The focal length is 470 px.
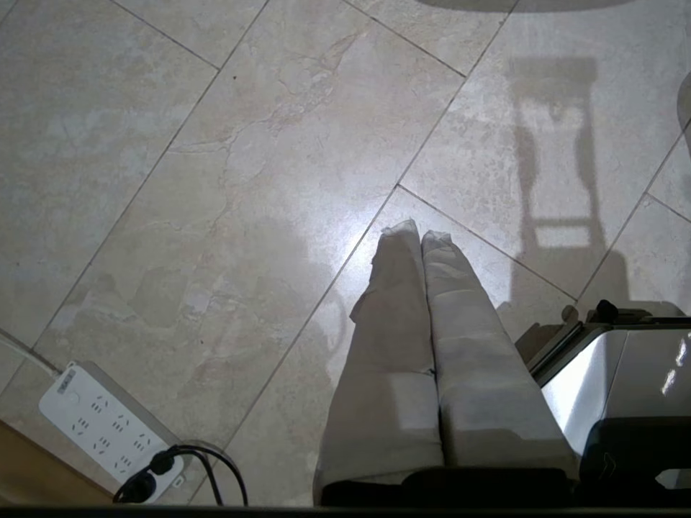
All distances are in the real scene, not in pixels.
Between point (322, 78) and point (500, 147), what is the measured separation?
0.299 m

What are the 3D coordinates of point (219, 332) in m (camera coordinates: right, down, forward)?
(-0.193, 0.112, 0.725)

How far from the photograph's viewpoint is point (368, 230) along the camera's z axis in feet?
2.369

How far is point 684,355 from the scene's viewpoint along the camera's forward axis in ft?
1.465

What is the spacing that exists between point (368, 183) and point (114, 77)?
16.97 inches

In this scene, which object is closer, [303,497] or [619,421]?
[619,421]

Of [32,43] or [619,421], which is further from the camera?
[32,43]

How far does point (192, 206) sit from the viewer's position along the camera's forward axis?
29.06 inches

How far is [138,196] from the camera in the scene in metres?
0.743

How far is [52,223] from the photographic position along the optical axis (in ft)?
2.462

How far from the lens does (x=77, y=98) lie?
75.6 cm

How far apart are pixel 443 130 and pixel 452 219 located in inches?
5.51

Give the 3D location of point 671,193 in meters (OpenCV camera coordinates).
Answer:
(0.511, -0.103, 0.698)

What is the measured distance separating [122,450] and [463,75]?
0.769m

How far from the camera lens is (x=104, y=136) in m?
0.751

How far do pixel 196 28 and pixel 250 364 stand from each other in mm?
533

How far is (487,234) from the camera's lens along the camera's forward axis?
71.2 cm

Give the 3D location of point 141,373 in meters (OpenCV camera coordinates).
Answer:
(-0.312, 0.175, 0.730)

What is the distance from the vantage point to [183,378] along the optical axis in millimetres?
726

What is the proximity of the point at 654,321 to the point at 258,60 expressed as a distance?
0.660m
